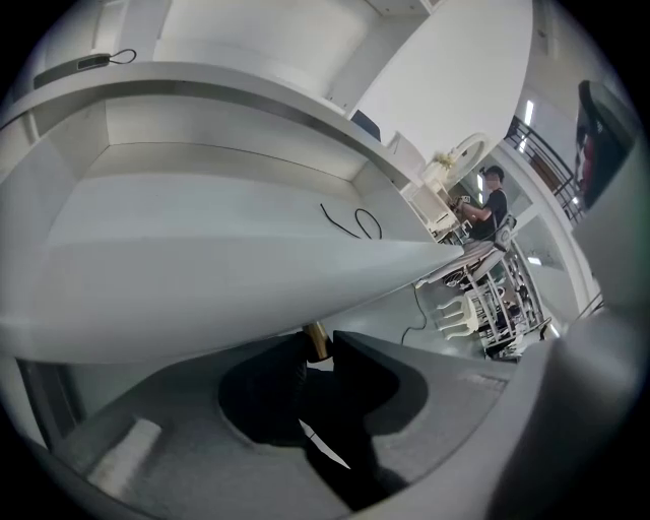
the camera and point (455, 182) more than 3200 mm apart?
No
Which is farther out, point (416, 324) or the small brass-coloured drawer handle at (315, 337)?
point (416, 324)
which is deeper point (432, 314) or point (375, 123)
point (432, 314)
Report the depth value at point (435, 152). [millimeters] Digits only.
982
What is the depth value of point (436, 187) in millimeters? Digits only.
1182
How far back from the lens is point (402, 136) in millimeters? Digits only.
770
